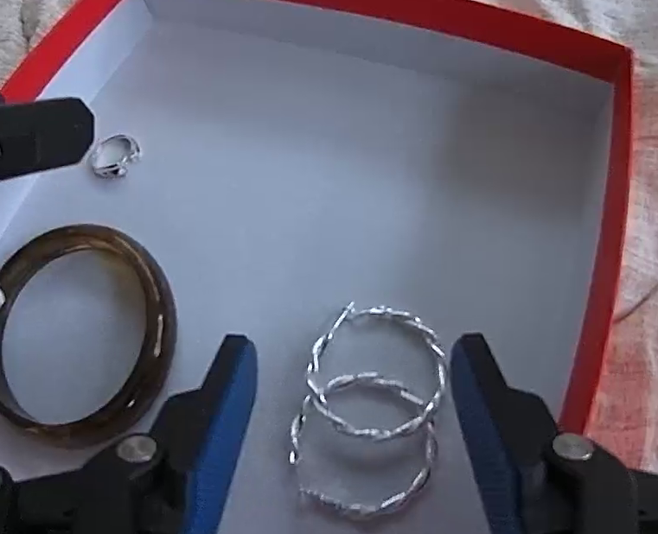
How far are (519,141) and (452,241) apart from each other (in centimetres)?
4.4

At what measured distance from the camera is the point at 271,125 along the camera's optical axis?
0.19 metres

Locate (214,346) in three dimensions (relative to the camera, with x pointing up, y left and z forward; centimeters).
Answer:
(-2.4, 3.4, 15.5)

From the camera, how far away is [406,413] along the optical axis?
141 mm

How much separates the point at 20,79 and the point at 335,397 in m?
0.16

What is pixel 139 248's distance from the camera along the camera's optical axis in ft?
0.54

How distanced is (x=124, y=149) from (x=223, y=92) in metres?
0.04

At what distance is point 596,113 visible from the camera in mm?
159

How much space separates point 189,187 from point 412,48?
0.09m

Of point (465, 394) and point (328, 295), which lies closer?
point (465, 394)

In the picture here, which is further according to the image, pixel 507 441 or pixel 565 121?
pixel 565 121

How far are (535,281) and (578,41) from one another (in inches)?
3.07

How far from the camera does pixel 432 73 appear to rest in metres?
0.18

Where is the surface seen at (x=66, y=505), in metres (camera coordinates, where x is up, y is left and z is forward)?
(-0.038, 0.041, 0.070)

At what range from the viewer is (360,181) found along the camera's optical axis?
173 millimetres

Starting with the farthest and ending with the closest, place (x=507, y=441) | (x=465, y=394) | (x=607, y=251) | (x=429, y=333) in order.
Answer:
(x=429, y=333)
(x=607, y=251)
(x=465, y=394)
(x=507, y=441)

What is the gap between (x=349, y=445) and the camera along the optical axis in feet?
0.46

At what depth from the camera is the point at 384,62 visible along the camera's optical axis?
18.7 centimetres

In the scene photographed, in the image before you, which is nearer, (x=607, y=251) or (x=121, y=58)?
(x=607, y=251)

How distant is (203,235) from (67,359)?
0.06m

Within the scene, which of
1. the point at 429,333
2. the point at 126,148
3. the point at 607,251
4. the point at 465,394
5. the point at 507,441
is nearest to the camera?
the point at 507,441

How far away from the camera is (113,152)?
7.43 inches

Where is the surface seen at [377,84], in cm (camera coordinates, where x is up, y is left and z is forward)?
(6.7, -1.8, 18.6)
